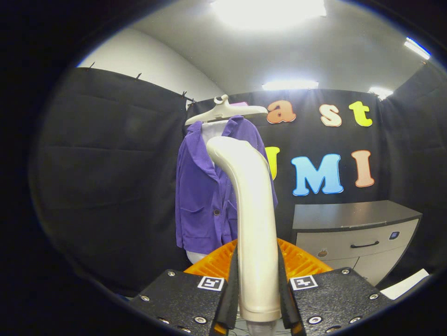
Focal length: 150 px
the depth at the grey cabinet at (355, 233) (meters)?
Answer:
0.276 m or so.
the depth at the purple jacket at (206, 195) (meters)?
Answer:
0.532 m or so.
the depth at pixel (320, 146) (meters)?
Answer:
0.866 m or so.
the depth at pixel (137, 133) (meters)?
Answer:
0.967 m or so.
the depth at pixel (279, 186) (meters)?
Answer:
0.943 m or so.
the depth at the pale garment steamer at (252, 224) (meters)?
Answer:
0.108 m or so.
